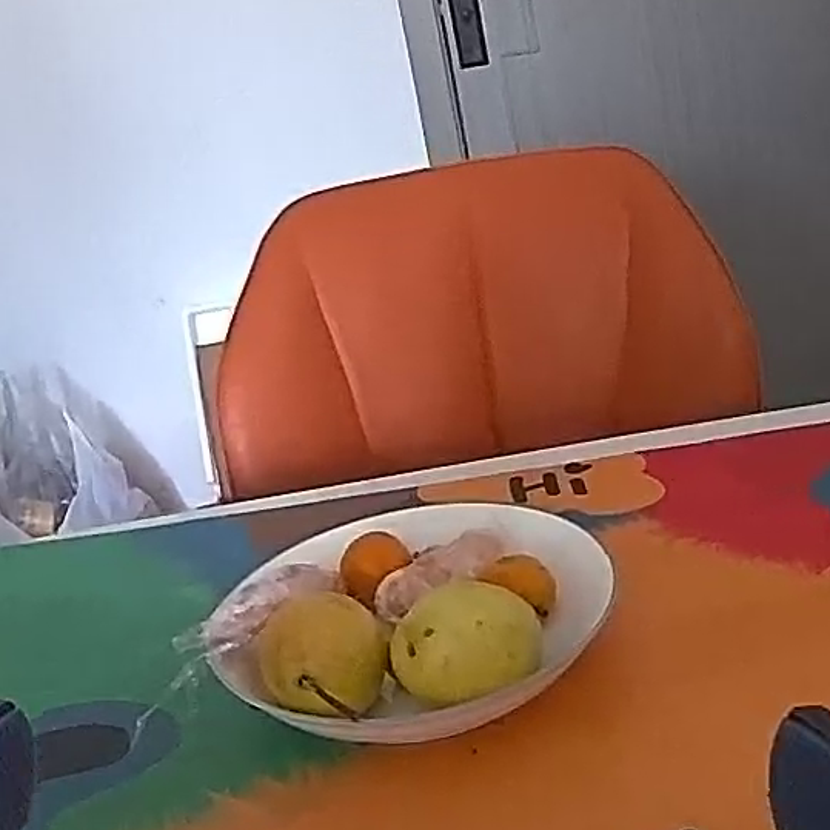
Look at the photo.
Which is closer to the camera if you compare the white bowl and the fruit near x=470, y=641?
The fruit
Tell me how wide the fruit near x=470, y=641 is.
Approx. 6.7 centimeters
